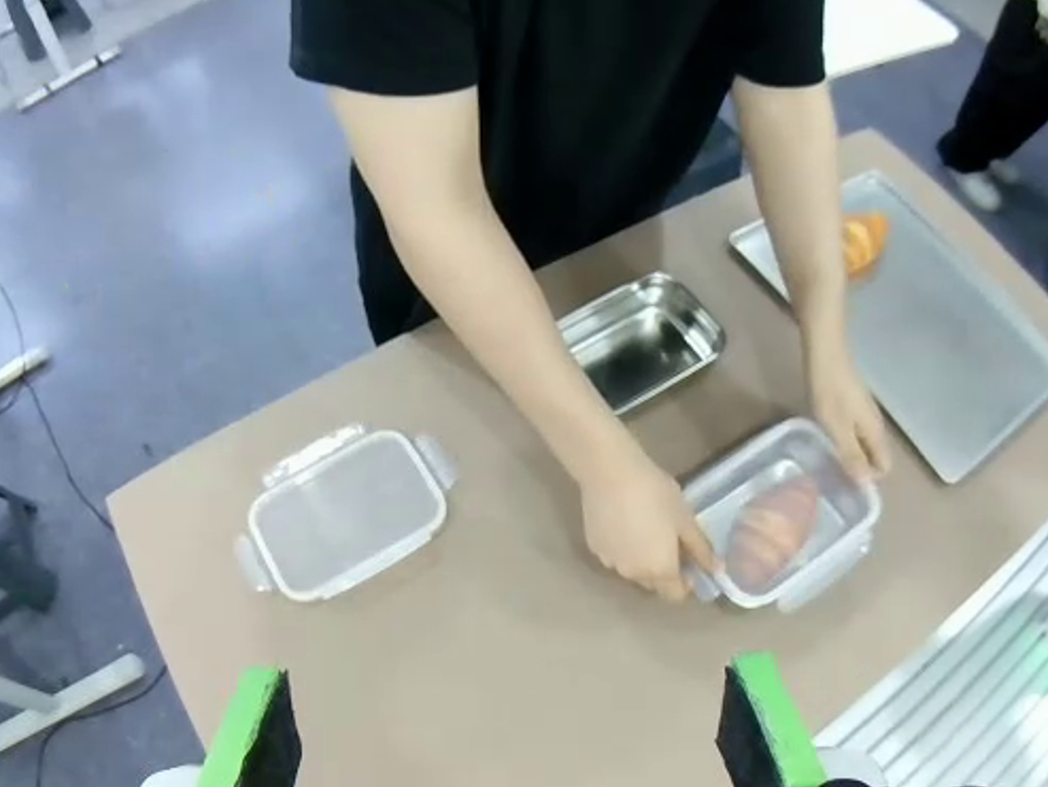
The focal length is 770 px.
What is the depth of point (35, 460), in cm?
181.6
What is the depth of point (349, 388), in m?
0.84
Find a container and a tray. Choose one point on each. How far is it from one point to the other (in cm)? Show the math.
Container: at (351, 503), depth ≈ 77.2 cm
Tray: at (645, 337), depth ≈ 86.5 cm
Offset in the image plane ≈ 36.5 cm
Depth offset = 86.5 − 77.2 = 9.3 cm
Distance = √(offset in the image plane² + depth offset²) = √(36.5² + 9.3²) = 37.7 cm
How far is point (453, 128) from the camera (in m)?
0.55
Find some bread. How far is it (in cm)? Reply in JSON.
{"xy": [772, 528], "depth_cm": 73.6}
